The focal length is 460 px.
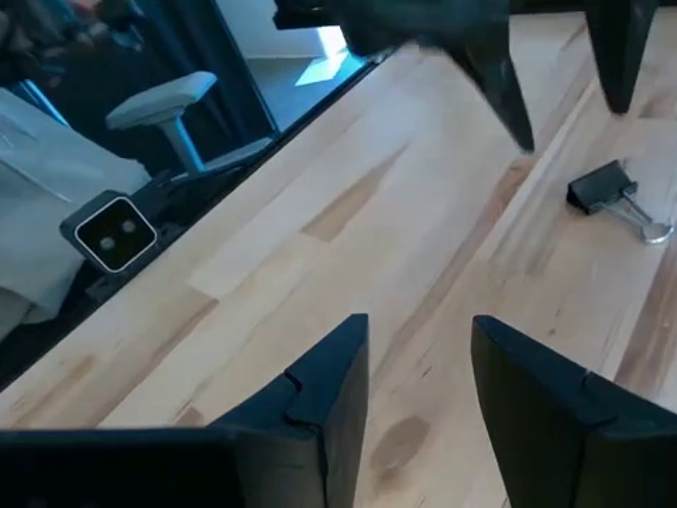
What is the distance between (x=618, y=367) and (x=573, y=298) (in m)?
0.040

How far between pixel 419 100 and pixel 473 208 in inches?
6.45

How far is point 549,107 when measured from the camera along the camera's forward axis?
1.076ft

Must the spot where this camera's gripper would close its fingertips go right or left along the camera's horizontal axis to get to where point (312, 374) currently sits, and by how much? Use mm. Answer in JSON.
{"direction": "left", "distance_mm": 25}

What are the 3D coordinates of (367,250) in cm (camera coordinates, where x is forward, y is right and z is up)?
(28.5, 1.9, 0.2)

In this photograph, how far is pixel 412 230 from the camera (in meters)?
0.284

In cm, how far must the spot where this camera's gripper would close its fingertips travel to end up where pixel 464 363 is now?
11.1

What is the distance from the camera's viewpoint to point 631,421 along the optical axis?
0.057m

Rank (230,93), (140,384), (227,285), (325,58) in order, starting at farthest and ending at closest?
(325,58)
(230,93)
(227,285)
(140,384)

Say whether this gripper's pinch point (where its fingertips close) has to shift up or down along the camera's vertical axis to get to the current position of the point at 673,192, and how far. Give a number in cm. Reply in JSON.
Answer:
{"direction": "up", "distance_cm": 5.3}

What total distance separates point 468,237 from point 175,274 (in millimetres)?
207

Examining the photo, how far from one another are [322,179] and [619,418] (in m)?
0.321

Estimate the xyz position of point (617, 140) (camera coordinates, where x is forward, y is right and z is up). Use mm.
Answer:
(277, 179, 73)

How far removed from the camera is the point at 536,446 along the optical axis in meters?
0.070

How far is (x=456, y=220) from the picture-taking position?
27.6 cm

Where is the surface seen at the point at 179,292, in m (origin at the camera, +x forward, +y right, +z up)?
(0.320, -0.106, -0.026)

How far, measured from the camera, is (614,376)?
17.8 cm

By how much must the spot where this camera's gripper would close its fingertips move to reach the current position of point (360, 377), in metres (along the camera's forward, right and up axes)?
(-0.022, -0.017, -0.004)

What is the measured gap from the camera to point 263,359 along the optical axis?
0.825ft

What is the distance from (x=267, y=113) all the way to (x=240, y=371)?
2.365m

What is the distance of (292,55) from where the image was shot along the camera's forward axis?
312.5 cm

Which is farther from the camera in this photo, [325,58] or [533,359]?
[325,58]

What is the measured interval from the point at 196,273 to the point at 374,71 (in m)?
0.292

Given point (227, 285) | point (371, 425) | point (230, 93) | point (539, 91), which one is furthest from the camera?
point (230, 93)

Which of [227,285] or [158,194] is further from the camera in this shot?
[158,194]

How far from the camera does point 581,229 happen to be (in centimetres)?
23.7

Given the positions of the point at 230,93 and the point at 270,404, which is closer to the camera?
the point at 270,404
